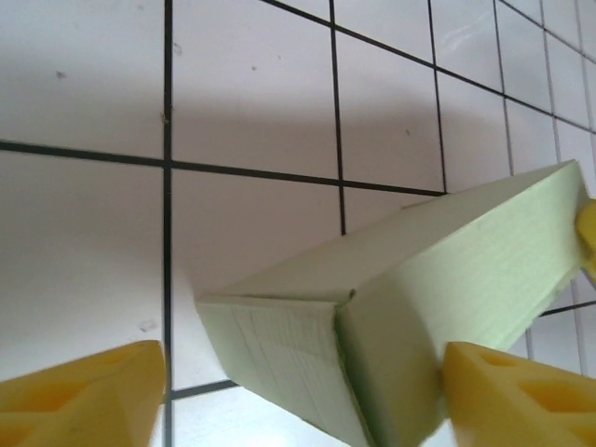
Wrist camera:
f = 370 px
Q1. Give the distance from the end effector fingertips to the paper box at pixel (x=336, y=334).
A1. roughly 2 centimetres

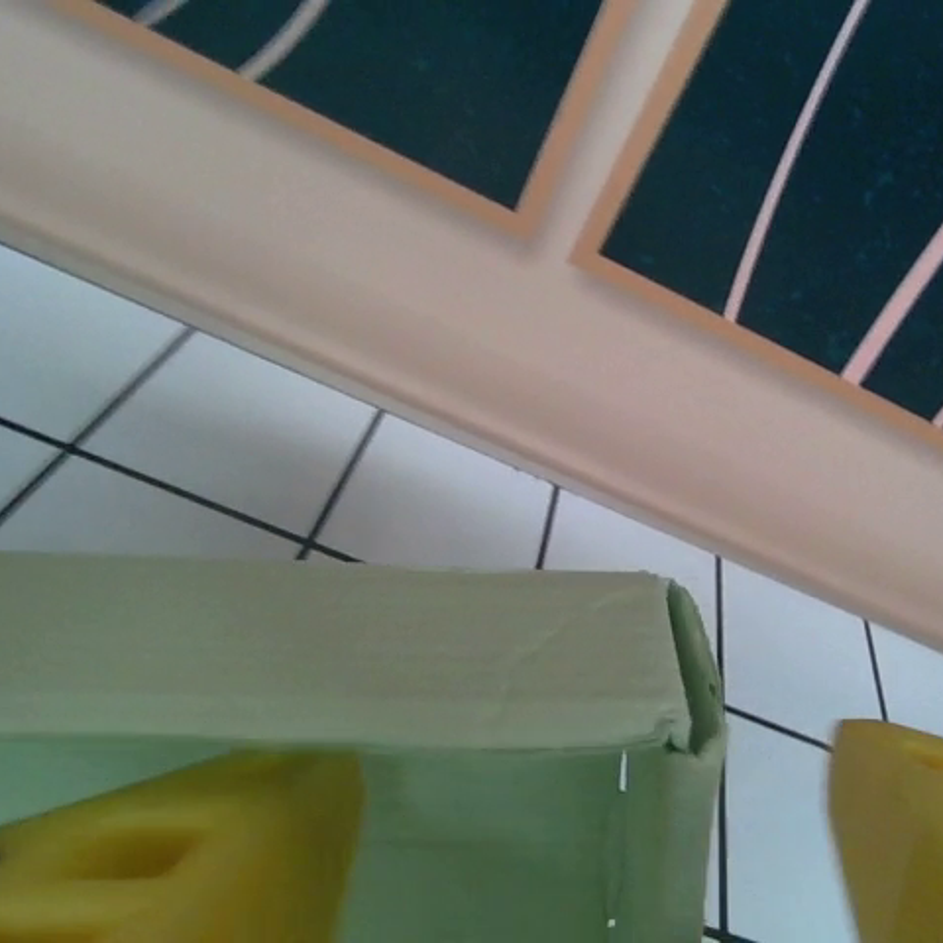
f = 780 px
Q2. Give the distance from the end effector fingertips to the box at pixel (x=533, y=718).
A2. roughly 2 centimetres

